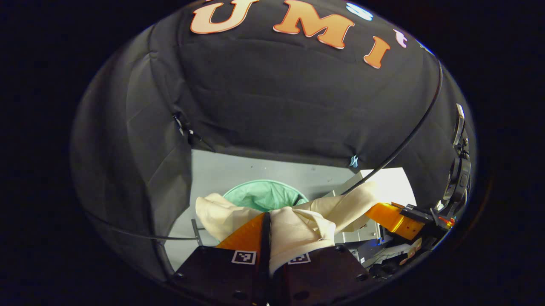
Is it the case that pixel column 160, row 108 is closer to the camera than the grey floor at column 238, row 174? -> yes
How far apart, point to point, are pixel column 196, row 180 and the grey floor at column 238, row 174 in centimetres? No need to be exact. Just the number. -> 38
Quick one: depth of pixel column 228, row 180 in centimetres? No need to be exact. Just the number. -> 107
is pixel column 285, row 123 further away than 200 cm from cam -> no
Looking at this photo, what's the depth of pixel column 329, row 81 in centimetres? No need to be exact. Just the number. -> 56
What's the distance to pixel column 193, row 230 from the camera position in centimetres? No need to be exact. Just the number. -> 73
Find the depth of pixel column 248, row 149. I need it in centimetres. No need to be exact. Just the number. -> 105
